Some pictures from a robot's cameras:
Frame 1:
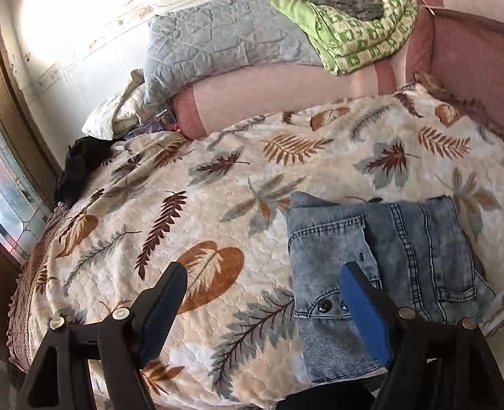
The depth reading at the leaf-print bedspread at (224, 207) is 44.5 cm.
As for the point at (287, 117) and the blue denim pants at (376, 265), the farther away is the point at (287, 117).
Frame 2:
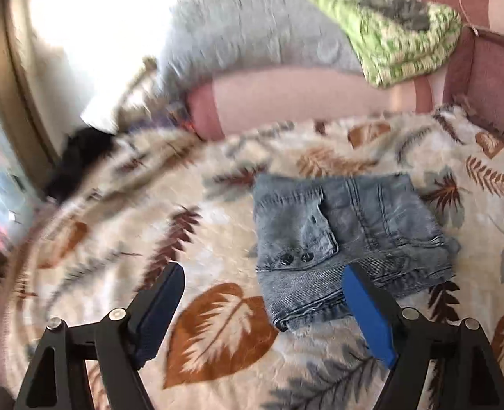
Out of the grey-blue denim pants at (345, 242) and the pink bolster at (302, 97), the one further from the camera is the pink bolster.
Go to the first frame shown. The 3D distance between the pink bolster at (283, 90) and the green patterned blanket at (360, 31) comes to 31.9 cm.
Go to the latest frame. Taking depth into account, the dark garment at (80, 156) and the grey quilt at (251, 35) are 62.8 cm apart.
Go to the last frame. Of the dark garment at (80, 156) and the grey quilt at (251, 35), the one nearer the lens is the grey quilt.
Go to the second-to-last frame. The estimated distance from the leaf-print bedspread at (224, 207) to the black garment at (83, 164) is 63.5 cm.
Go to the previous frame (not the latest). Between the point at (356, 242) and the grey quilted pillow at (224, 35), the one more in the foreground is the point at (356, 242).
